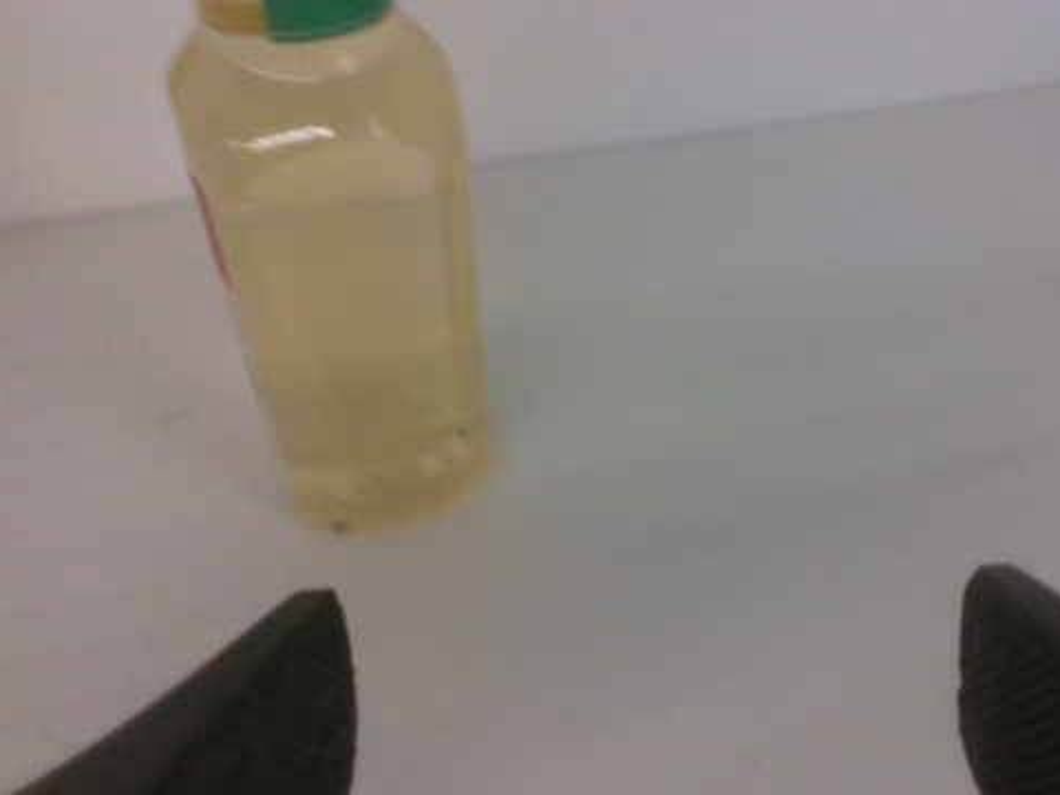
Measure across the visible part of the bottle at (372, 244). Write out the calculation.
Physical size ≈ 6.1 cm
Opposite edges: (222, 275), (469, 225)
Apparent size = √((469 − 222)² + (275 − 225)²) = 252 px
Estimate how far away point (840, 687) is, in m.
0.271
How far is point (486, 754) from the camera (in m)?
0.250
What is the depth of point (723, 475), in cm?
32.9
